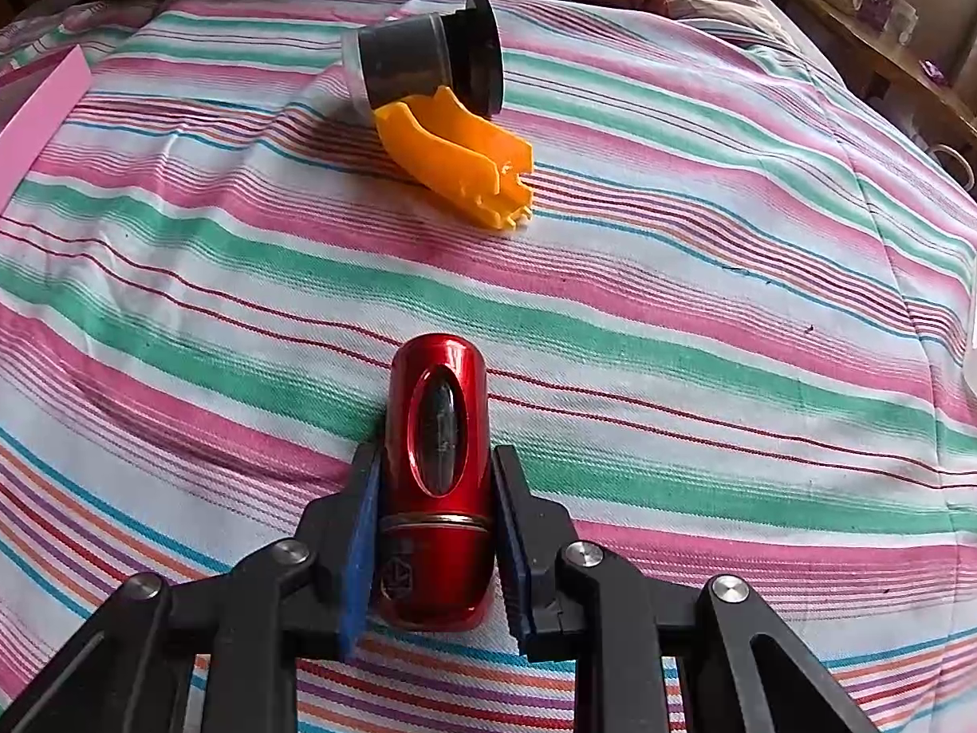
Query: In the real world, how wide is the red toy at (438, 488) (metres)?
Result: ~0.024 metres
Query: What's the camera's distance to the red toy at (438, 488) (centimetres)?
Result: ~10.1 centimetres
